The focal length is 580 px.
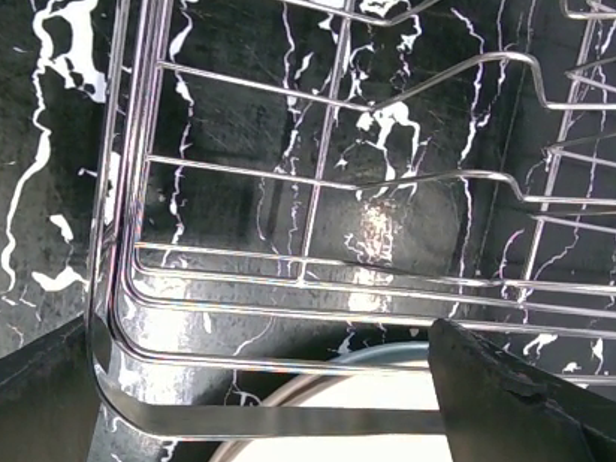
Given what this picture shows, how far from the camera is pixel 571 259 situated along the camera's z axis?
0.311m

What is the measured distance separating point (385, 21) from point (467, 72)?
1.84 inches

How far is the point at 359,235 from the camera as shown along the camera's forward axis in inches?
10.26

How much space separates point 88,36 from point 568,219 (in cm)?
24.1

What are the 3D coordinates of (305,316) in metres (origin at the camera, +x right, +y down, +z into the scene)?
(-0.001, 0.038, 0.258)

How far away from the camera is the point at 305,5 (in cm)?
23.2

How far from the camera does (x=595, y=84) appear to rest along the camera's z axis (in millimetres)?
292

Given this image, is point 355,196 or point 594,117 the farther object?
point 594,117

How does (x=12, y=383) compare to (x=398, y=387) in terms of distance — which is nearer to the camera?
(x=12, y=383)

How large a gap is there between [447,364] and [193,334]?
131 mm

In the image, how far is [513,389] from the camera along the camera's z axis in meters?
0.100

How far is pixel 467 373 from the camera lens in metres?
0.123

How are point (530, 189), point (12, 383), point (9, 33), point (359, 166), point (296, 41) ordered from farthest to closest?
point (530, 189) → point (359, 166) → point (296, 41) → point (9, 33) → point (12, 383)

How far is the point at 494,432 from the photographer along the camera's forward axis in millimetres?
109

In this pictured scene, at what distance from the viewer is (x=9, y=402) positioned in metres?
0.088

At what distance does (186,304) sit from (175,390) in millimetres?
39

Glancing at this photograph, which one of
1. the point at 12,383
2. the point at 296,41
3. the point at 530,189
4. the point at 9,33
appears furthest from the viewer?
the point at 530,189

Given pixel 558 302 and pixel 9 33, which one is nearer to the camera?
pixel 9 33

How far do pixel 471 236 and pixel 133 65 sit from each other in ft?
0.562

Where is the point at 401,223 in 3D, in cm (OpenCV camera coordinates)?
(4.2, -0.3, 26.7)

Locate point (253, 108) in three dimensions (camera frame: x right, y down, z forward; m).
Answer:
(-0.022, -0.048, 0.232)

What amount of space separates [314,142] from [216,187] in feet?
0.149

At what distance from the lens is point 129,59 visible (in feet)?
0.695
